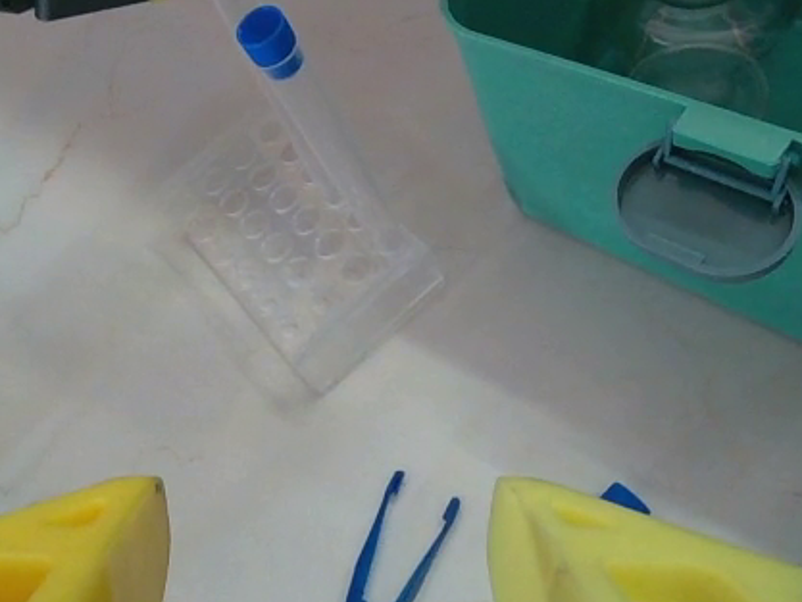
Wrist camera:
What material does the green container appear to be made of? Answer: It appears to be plastic.
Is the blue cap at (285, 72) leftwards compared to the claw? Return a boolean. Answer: true
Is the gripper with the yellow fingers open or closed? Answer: It is open.
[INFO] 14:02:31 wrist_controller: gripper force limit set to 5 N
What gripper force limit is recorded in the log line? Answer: The recorded gripper force limit is 5 N.
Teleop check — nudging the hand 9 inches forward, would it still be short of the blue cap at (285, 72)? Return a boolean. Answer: false
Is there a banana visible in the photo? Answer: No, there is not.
